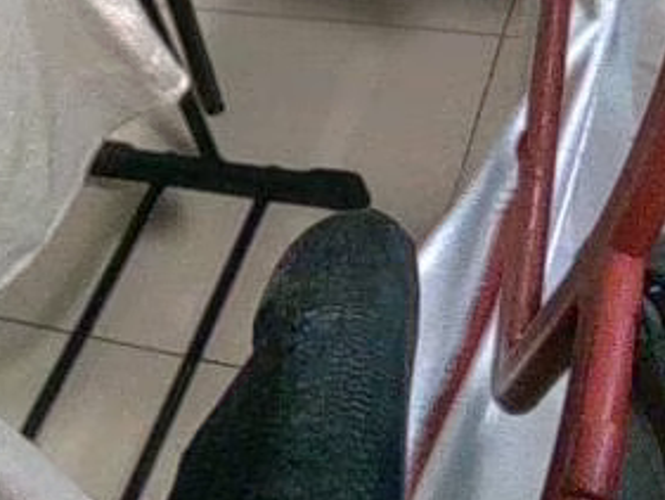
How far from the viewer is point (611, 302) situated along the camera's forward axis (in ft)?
0.243

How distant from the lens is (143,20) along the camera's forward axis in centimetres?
73.7

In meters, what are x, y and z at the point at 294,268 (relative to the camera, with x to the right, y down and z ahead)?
(-0.003, 0.002, 0.083)

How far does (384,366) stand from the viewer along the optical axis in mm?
71

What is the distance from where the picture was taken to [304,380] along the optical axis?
6.9 cm

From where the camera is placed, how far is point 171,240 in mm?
1110

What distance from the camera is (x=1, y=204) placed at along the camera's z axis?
30.20 inches

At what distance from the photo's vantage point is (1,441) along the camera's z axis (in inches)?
27.59

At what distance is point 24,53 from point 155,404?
41.3 centimetres

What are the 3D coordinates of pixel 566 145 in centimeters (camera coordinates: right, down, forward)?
(4.1, -1.8, 16.7)

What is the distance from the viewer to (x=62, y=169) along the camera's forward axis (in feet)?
2.596

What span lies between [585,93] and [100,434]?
2.919ft

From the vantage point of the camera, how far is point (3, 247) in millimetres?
791

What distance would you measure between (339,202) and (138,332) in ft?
0.848

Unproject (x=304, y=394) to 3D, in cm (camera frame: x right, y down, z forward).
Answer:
(-0.2, 1.0, 6.8)

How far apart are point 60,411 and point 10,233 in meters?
0.289
